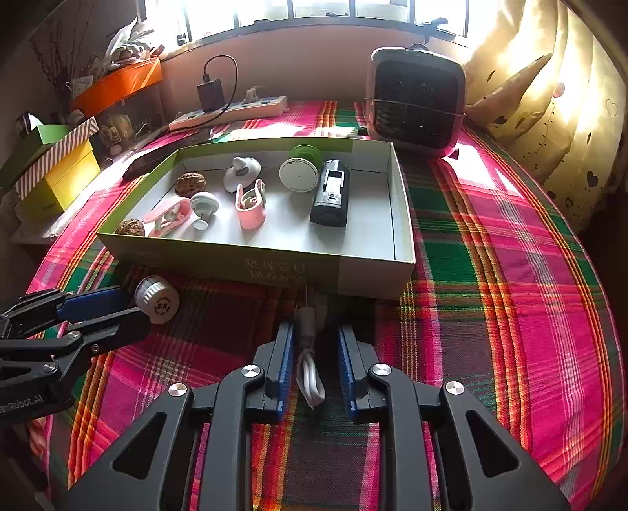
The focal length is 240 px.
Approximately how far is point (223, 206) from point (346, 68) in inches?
18.35

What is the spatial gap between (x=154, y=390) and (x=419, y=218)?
0.739 feet

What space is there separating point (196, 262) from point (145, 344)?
66mm

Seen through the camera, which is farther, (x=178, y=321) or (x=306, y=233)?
(x=306, y=233)

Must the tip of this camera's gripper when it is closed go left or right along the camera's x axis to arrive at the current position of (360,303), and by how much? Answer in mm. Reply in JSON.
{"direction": "right", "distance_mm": 27}

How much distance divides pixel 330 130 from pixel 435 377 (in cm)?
32.8

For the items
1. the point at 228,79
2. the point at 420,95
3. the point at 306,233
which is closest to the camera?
the point at 306,233

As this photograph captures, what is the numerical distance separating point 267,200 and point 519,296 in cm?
22.0

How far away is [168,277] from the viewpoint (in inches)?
6.16

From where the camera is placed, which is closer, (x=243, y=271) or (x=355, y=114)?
(x=243, y=271)

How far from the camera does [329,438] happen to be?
92 millimetres

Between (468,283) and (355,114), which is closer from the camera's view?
(468,283)

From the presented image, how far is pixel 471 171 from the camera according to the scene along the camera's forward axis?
9.35 inches

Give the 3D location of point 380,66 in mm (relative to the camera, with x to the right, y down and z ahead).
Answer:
(74, -214, 190)

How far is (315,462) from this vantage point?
0.084 meters

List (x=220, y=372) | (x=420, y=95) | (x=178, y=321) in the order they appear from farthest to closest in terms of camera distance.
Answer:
1. (x=420, y=95)
2. (x=178, y=321)
3. (x=220, y=372)

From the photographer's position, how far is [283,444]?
0.091 meters

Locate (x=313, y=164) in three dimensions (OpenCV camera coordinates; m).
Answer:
(0.001, -0.087, 0.199)

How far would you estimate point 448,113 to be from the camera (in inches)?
7.63

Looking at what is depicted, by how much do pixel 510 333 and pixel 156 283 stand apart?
226 millimetres

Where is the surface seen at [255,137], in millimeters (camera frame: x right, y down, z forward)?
(-82, -182, 308)

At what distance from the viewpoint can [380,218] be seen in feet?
0.588

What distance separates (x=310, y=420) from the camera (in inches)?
3.88

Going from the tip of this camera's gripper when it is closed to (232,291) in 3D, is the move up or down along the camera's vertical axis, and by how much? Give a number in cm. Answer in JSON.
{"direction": "up", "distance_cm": 1.9}

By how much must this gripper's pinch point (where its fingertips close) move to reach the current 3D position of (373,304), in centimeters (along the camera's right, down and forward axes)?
(3.5, -1.3, 0.7)

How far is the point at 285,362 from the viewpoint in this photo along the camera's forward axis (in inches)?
3.32

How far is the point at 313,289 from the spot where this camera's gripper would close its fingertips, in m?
0.023
